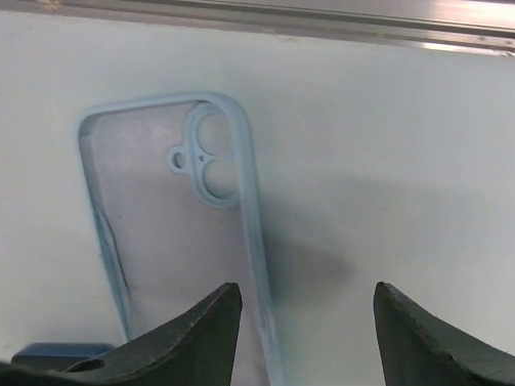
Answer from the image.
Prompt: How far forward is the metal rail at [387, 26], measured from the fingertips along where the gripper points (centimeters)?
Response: The metal rail at [387, 26]: 7.9 centimeters.

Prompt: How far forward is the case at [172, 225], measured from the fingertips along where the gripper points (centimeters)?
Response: The case at [172, 225]: 4.2 centimeters.

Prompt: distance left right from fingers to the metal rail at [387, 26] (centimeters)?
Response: Approximately 3.1 centimeters right.

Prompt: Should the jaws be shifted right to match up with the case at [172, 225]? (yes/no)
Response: No

